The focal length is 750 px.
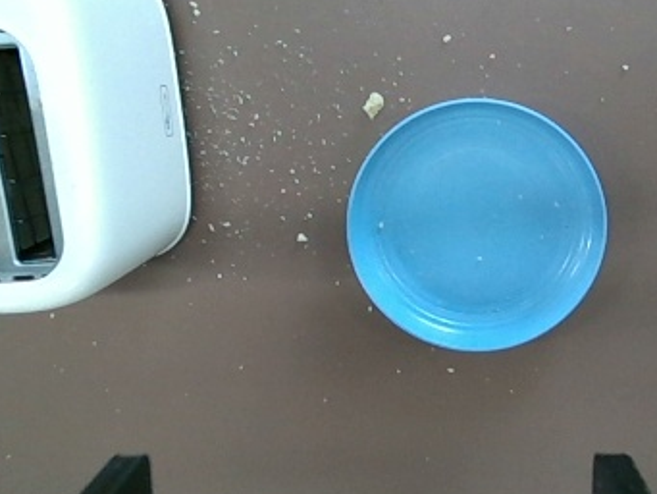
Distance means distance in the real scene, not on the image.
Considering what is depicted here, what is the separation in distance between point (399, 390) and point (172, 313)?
20.0 centimetres

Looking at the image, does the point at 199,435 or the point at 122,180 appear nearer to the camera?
the point at 122,180

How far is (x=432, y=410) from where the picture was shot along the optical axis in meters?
0.633

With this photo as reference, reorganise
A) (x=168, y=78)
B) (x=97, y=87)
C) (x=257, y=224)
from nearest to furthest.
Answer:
(x=97, y=87)
(x=168, y=78)
(x=257, y=224)

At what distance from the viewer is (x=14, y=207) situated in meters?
0.480

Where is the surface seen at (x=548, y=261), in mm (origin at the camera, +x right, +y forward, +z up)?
(173, 574, -11)

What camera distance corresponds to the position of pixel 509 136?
55.2 centimetres

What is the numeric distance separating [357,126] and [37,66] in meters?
0.234

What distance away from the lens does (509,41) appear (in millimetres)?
543

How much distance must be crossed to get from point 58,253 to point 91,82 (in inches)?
4.11

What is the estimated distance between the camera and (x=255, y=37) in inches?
22.67

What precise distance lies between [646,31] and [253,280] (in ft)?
1.202

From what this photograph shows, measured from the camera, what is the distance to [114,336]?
2.176 feet

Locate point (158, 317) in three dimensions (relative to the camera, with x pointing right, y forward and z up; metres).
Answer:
(-0.139, 0.652, -0.057)

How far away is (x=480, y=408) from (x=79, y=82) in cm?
39.7

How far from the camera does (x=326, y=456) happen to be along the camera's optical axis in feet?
2.166

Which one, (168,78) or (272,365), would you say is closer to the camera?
(168,78)

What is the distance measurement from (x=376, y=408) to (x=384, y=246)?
0.471ft

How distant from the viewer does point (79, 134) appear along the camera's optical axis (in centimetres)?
45.2

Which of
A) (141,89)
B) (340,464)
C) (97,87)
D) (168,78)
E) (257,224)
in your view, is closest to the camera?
(97,87)

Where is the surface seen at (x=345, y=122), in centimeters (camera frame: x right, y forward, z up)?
(1.4, 58.1, 9.7)

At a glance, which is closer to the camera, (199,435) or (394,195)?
(394,195)

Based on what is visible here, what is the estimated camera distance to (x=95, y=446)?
69.5cm
